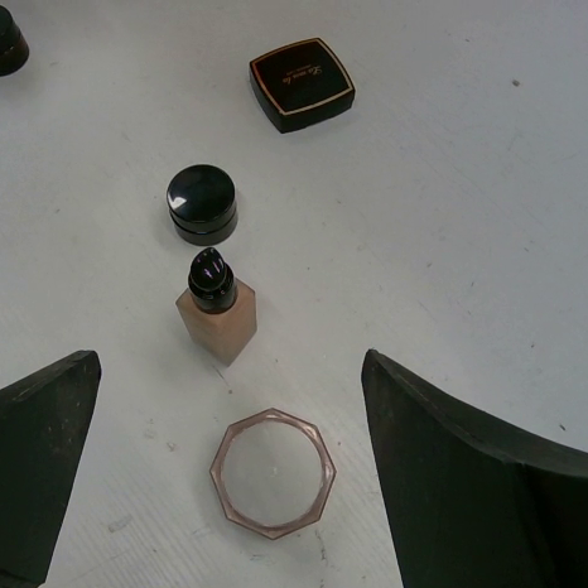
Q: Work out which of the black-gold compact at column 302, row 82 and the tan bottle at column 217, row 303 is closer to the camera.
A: the tan bottle
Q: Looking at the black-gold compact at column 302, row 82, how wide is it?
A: roughly 7.0 cm
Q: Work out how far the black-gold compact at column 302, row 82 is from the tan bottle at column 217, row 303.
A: roughly 21.6 cm
